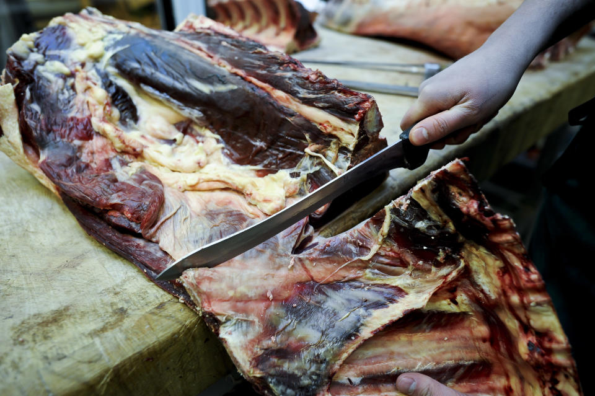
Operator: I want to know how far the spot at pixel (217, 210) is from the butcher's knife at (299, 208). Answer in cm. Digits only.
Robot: 11.1
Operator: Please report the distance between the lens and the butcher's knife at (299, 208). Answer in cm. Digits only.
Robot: 48.1
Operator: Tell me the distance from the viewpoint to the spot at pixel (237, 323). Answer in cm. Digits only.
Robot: 44.2
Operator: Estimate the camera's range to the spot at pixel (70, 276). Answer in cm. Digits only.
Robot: 48.6
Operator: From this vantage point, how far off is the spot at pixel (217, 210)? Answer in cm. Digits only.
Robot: 54.5
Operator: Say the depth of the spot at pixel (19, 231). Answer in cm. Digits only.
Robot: 54.2
